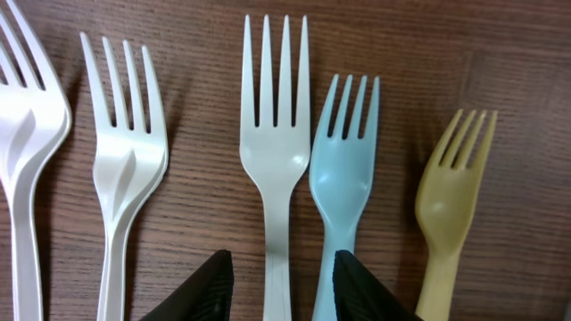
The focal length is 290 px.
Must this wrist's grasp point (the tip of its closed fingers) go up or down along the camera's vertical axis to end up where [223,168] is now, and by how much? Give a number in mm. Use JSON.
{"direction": "up", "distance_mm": 31}

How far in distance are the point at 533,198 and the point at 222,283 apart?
137 millimetres

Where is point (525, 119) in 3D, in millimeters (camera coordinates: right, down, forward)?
(102, -18, 121)

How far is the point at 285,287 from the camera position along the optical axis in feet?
0.40

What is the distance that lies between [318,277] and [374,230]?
0.03 metres

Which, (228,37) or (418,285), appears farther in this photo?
(418,285)

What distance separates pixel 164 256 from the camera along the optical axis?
0.396ft

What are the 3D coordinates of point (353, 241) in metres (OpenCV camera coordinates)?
(0.028, 0.033, 0.119)

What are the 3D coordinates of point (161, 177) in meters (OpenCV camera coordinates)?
(-0.049, 0.006, 0.114)

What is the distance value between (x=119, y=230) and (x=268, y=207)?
5.8 cm

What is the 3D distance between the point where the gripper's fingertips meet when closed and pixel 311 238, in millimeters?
30

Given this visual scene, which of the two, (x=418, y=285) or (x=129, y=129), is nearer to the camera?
(x=129, y=129)

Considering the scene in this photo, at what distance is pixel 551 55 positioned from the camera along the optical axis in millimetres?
118

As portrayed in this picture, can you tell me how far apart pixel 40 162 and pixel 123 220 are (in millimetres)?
37

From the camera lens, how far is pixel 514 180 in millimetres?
125

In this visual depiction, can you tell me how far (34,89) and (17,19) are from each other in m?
0.02

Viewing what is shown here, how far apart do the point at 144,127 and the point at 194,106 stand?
0.066 ft

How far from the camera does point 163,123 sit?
109 millimetres

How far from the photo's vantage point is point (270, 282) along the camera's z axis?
0.12 metres

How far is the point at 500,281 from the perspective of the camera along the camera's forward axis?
133 mm

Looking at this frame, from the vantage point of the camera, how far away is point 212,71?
0.361ft

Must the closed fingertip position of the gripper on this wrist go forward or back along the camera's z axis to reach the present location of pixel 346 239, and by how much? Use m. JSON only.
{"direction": "forward", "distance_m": 0.021}

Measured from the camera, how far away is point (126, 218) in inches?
4.38

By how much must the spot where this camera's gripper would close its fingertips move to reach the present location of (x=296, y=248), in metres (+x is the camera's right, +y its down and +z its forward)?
(0.005, 0.003, 0.028)
